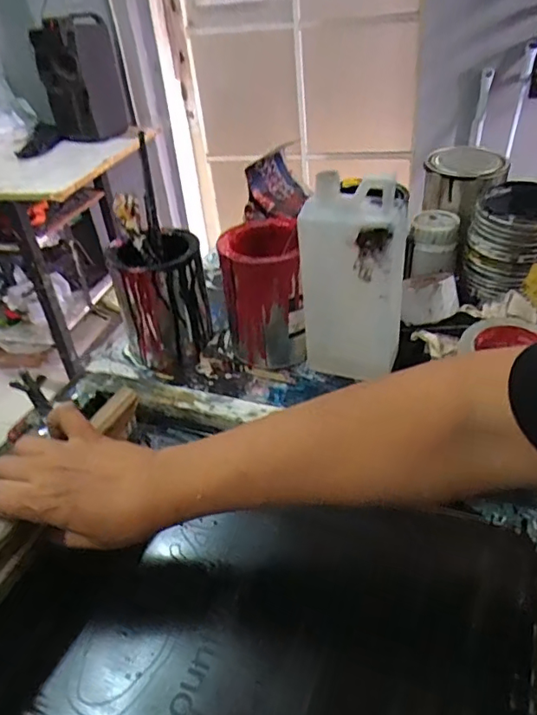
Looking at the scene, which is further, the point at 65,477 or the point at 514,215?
the point at 514,215

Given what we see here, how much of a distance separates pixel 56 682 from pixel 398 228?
449mm

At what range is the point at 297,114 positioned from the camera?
80.23 inches

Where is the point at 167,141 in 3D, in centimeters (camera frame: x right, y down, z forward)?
(-38.7, -83.0, 204.9)

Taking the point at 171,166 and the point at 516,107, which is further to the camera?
the point at 171,166

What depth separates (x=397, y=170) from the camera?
2.16 m

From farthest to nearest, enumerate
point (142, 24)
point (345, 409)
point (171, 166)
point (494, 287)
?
point (171, 166)
point (142, 24)
point (494, 287)
point (345, 409)

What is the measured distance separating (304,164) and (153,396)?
1875 mm

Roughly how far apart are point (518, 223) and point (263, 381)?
0.35 metres

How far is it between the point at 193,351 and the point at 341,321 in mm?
202

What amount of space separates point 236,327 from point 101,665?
1.188ft

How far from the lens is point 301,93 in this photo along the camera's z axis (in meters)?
1.94

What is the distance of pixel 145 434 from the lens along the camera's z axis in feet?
1.88

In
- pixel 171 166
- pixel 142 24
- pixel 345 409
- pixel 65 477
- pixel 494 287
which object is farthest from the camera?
pixel 171 166

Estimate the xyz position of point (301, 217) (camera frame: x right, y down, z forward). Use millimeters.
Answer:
(31, -132, 503)

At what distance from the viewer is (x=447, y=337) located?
603 millimetres

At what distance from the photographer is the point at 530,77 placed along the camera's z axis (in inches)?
67.47

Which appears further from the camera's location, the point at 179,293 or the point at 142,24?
the point at 142,24

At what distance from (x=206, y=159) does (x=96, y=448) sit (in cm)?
211.2

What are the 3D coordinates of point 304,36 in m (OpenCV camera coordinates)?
(0.120, -1.070, 1.778)

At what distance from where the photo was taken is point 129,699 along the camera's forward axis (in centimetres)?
36.2

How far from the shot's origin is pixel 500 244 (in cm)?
63.4

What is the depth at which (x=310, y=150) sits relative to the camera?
84.89 inches
